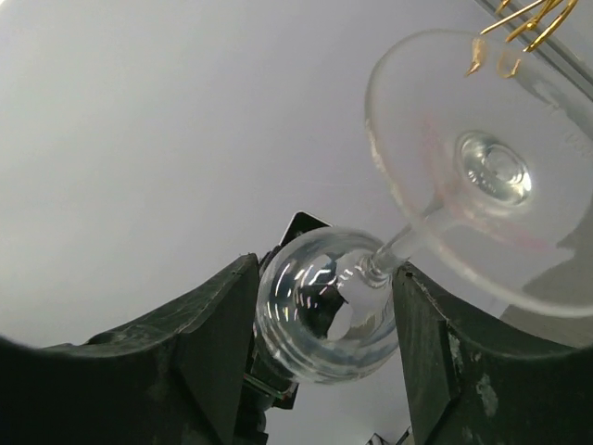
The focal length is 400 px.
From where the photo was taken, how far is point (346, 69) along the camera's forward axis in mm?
670

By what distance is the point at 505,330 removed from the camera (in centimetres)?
7.9

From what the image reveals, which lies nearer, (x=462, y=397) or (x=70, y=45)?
(x=462, y=397)

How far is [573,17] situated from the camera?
0.604 meters

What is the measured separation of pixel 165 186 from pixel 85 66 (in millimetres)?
226

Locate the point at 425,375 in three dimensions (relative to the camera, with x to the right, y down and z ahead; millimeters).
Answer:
(32, 38, 95)

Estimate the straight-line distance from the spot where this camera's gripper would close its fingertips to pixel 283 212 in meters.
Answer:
0.533

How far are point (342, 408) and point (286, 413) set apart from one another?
9.8 centimetres

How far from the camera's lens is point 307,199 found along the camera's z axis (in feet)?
2.229

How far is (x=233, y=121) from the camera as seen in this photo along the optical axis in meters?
0.672

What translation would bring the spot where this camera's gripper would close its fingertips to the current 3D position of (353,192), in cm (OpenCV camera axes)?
(8.8, -6.9, 53.0)

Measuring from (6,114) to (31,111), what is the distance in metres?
0.038

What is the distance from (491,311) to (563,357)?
2.275 feet

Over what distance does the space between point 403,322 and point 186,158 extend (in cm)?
60.6

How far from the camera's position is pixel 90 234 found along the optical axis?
68.0 centimetres

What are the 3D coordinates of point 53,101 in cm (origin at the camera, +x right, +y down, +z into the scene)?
(-38.5, -19.2, 66.8)

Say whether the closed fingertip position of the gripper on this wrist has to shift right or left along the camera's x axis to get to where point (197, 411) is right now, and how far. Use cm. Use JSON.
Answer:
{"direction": "left", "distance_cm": 3.1}

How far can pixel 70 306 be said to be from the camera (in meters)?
0.686

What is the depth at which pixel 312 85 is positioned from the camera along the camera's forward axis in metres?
0.671

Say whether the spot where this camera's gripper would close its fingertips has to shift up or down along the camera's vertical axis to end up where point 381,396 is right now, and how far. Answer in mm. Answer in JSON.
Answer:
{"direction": "down", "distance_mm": 292}

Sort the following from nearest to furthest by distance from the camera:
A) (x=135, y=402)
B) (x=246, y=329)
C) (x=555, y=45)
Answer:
(x=135, y=402) < (x=246, y=329) < (x=555, y=45)

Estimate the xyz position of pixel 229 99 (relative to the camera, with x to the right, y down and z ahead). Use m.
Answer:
(-0.109, -0.202, 0.670)

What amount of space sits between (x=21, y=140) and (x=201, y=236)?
1.046 feet

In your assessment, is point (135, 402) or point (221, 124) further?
point (221, 124)

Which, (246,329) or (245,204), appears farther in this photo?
(245,204)

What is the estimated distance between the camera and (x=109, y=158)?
67.4 centimetres

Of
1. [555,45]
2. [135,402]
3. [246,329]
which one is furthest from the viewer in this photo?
[555,45]
